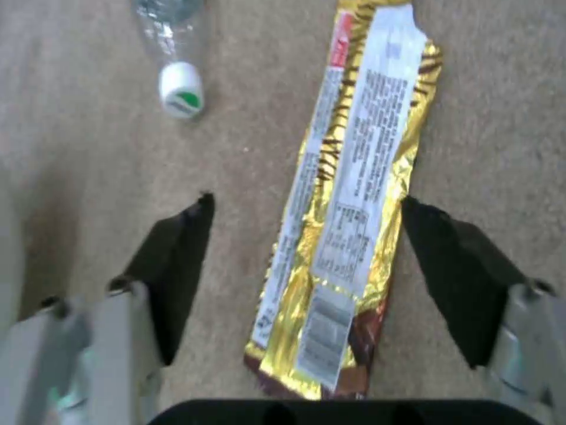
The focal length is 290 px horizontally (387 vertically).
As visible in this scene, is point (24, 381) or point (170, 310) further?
point (170, 310)

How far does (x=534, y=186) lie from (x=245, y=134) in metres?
0.169

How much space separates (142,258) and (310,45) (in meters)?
0.163

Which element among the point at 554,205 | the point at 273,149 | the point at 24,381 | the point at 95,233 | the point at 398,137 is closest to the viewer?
the point at 24,381

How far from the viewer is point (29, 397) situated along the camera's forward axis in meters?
0.061

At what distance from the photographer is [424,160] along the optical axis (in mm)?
158

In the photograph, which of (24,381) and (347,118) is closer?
(24,381)

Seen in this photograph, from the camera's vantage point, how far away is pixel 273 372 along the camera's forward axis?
0.171m

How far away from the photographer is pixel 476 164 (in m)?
0.146

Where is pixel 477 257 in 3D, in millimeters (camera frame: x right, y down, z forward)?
(61, 10, 89)

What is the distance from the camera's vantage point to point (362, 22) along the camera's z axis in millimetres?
188

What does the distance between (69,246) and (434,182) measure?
32.0cm

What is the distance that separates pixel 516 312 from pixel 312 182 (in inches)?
4.74

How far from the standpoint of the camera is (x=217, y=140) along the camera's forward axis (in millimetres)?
221

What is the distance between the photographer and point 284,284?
0.179 meters

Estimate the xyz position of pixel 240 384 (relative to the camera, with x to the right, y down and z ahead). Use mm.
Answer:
(-27, 80, 179)

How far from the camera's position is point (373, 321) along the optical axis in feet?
0.501
